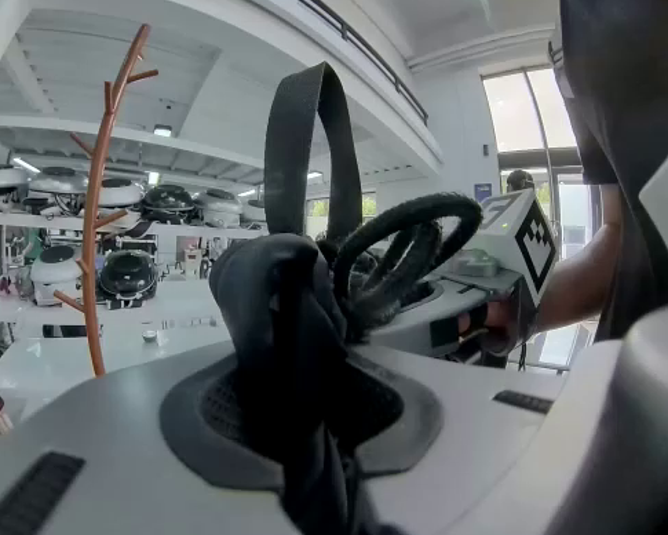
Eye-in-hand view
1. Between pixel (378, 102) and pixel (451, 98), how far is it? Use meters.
Approx. 2.786 meters.
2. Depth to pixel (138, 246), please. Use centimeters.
Approx. 389.3 centimeters.
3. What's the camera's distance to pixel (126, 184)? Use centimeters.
Approx. 70.2 centimeters.
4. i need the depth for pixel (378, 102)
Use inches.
Approx. 71.5 inches.
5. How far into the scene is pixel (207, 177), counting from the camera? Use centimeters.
Approx. 140.7 centimeters.
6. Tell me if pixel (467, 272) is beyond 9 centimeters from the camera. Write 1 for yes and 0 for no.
1
